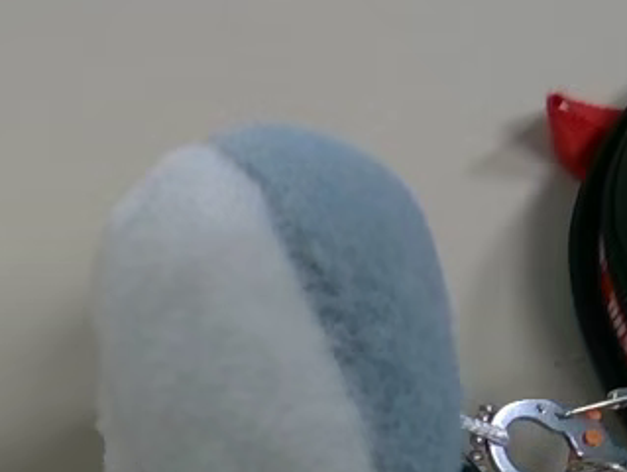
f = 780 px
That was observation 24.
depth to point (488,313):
17.3 centimeters.
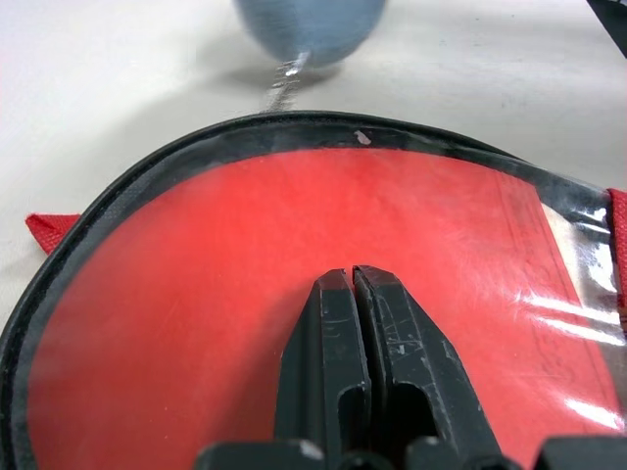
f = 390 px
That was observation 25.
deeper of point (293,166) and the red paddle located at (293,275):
Point (293,166).
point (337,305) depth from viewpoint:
7.5 centimeters.
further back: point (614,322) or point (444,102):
Point (444,102).
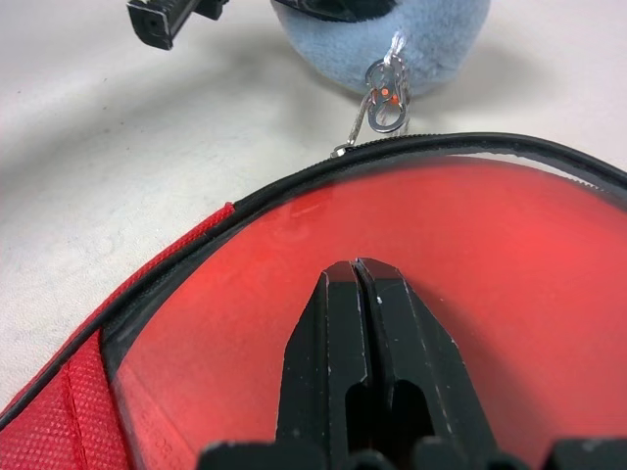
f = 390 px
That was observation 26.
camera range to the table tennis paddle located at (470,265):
10.8 centimeters.
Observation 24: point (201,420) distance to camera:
6.3 centimeters.
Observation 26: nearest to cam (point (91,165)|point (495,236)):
Point (495,236).
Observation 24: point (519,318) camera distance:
17.3 centimeters.
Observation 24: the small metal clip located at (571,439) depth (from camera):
14.3 centimeters.
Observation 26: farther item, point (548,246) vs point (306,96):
Point (306,96).
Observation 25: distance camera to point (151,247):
11.4 centimeters.
